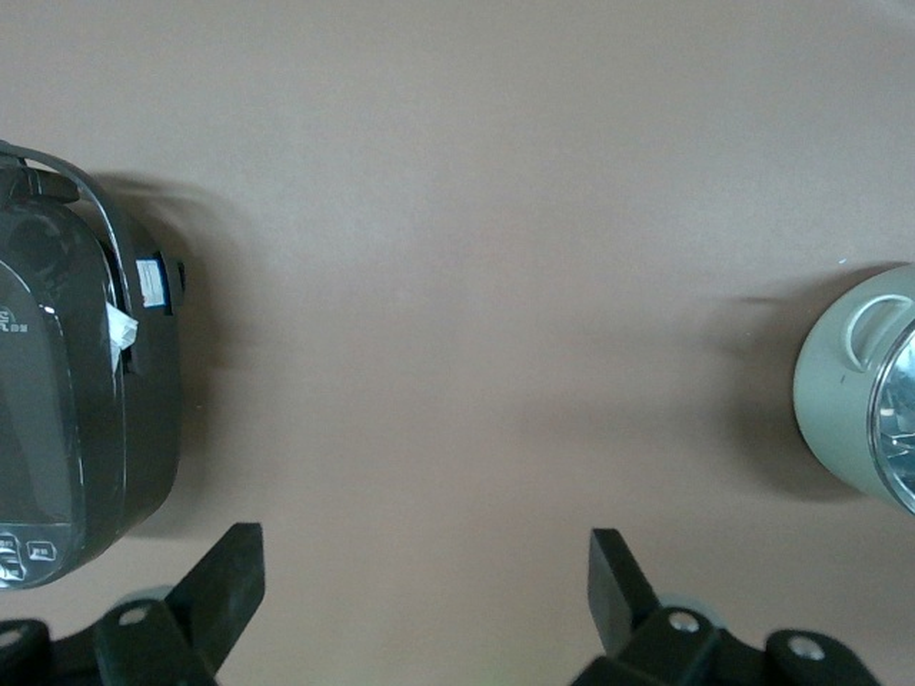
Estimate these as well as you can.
Left of the end effector or right of it, where's the big black cooker located at (x=70, y=385)?
left
Depth estimate for the big black cooker located at (x=70, y=385), please.
449 millimetres
